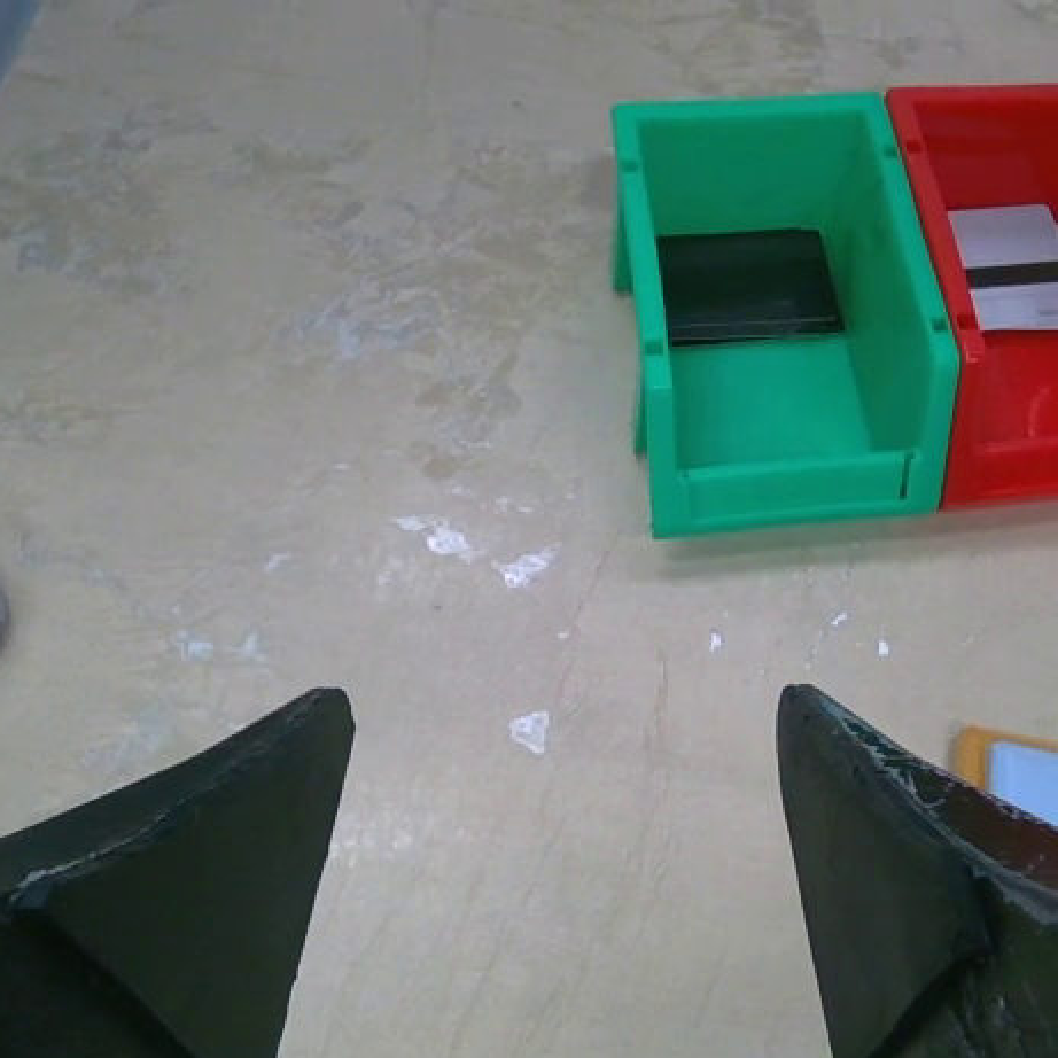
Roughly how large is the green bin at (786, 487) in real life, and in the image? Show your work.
Actual size: about 18.4 cm
Edge pixels: (765, 98), (807, 521)
Apparent size = sqrt((807 - 765)^2 + (521 - 98)^2) = 425 px
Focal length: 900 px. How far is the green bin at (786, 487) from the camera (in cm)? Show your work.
Distance from the camera = focal length * actual size / apparent size = 900 * 18.4 / 425 = 39.0 cm
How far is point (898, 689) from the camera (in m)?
0.371
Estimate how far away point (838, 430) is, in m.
0.412
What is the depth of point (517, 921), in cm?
33.5
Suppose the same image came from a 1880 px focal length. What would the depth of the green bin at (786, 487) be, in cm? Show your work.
Distance from the camera = focal length * actual size / apparent size = 1880 * 18.4 / 425 = 81.4 cm
